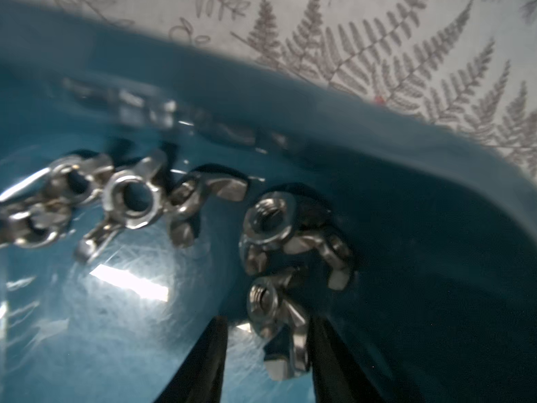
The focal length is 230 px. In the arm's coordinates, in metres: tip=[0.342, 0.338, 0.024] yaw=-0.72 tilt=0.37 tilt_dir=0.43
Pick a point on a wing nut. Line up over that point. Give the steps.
Wing nut: pixel (300, 338)
Where the gripper would land: (269, 329)
Offset right in the picture: about 0.010 m
Offset up in the picture: about 0.002 m
Picture right, in the arm's axes = (cos(yaw), sin(yaw)) = (cos(-0.72), sin(-0.72)) = (0.752, -0.659)
Picture up, in the arm's axes = (-sin(yaw), cos(yaw)) = (0.659, 0.752)
Move = offset right * picture right + offset up * picture up = 0.010 * (0.752, -0.659) + 0.002 * (0.659, 0.752) = (0.009, -0.005) m
Goal = tip + move = (0.342, 0.338) + (0.009, -0.005) = (0.351, 0.333) m
Length of the move = sqrt(0.009^2 + (-0.005)^2) = 0.010 m
Lined up to begin with (within 0.02 m)? 0.010 < 0.02, so yes
